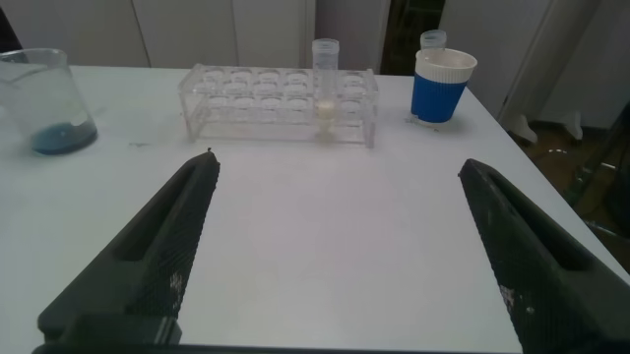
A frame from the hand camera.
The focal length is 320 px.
the depth at the surface at x=111, y=64? Round it.
=> 133 cm
Say the depth of the surface at x=404, y=340. Round it.
=> 23 cm
Which is farther from the spot the photo was taken from, the surface at x=125, y=309 or the surface at x=401, y=225?
=> the surface at x=401, y=225
In this picture, how far from the camera is the surface at x=605, y=125? Round it.
=> 176 cm
what depth is the surface at x=281, y=148 at
Round it.
=> 40 cm
78 cm: is the surface at x=558, y=96 farther than that from the camera?
=> yes
